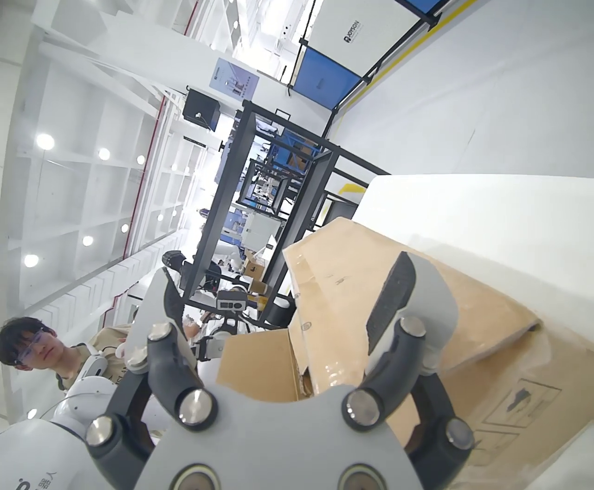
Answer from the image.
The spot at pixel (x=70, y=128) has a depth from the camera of 3.1m.
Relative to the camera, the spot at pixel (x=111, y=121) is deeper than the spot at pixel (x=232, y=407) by 3.7m.
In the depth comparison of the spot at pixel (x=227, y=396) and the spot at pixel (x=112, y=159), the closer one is the spot at pixel (x=227, y=396).
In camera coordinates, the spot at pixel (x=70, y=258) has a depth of 3.9m.
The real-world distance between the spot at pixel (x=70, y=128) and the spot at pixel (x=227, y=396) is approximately 4.9m.
